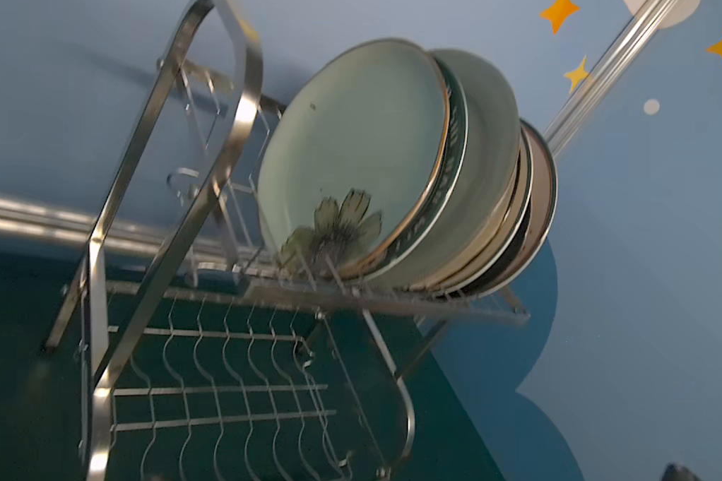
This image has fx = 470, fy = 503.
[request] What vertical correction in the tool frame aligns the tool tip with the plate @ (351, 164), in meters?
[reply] down by 0.068
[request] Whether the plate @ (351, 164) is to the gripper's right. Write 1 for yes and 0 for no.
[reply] 0
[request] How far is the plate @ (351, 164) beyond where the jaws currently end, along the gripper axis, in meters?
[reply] 0.324
